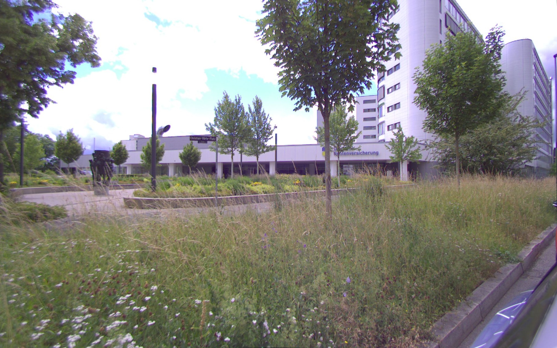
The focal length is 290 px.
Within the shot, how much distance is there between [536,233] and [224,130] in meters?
18.3

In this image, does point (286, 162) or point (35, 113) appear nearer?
point (35, 113)

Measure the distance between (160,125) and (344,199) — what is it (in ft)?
211

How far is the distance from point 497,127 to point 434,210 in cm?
1468

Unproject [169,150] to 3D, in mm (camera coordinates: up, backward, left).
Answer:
(3421, -52002, 18998)

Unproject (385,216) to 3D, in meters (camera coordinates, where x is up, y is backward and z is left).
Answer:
(-0.94, -6.17, -2.36)

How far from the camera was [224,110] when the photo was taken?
20.8 m

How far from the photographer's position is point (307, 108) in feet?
20.9

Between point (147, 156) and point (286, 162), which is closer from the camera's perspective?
point (147, 156)

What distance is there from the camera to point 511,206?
752 cm

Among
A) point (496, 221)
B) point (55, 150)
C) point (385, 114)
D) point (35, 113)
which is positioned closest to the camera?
point (496, 221)

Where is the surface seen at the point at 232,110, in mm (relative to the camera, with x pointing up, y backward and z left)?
(3979, -19737, 2881)

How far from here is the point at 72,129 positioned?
31563 millimetres

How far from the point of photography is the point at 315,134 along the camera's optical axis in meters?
21.7

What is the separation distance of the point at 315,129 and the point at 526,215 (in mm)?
15242

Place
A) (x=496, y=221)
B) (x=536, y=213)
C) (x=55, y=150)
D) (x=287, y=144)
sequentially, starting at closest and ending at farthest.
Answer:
(x=496, y=221), (x=536, y=213), (x=55, y=150), (x=287, y=144)

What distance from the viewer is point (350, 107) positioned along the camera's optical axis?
5830mm

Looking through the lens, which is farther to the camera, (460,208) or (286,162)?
(286,162)

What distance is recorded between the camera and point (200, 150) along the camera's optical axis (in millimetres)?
49963

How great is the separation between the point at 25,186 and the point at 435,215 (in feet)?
93.6

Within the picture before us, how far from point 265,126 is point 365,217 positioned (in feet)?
56.5

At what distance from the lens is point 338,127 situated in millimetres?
21027

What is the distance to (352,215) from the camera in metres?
6.49
